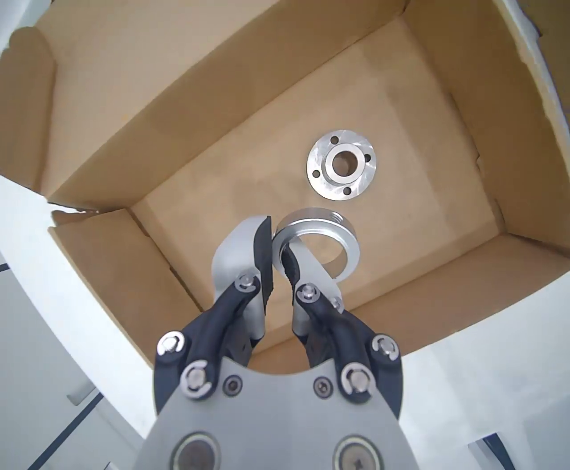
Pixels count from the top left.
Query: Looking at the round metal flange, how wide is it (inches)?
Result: 2.2 inches
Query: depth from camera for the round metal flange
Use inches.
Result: 6.8 inches
